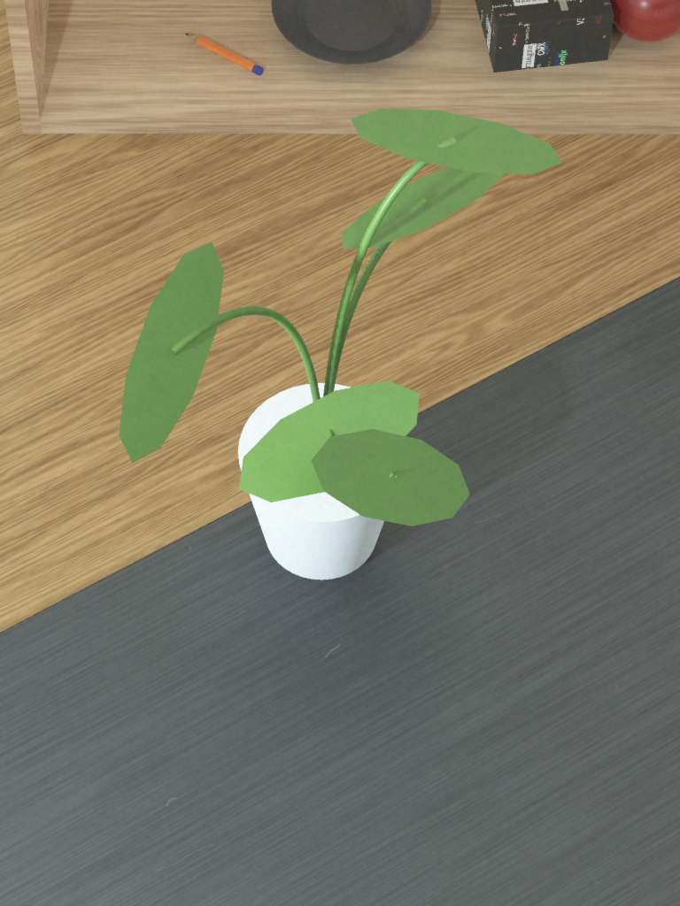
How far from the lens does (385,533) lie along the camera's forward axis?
1.321 m

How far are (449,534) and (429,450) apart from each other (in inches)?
6.04

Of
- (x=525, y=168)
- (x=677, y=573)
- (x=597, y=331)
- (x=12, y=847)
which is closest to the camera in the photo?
(x=525, y=168)

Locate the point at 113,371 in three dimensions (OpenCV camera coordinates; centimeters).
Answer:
(-20.1, -7.3, 226.9)

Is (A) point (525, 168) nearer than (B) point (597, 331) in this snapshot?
Yes

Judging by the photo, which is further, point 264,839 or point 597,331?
point 597,331

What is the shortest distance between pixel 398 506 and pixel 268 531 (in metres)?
0.132

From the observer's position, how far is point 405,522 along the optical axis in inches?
45.85

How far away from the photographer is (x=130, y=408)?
3.479 ft

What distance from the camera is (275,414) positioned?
1.271m

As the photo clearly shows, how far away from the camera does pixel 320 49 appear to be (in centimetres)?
244.9

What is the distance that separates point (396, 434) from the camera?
1.161 m

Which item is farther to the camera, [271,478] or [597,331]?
[597,331]

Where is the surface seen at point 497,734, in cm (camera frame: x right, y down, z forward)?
(7.7, 13.9, 125.6)

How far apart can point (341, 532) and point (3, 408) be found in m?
1.040

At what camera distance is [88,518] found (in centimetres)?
218.1

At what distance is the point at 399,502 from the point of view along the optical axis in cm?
116.2

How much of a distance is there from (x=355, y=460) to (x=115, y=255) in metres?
1.230

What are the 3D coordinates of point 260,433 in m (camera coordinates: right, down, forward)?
(-0.039, -0.010, 1.265)

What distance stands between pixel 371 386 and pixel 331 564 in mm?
137

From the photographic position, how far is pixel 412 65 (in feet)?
8.049

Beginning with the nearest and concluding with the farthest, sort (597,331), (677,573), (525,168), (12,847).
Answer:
1. (525,168)
2. (12,847)
3. (677,573)
4. (597,331)

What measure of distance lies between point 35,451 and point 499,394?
91.8 centimetres
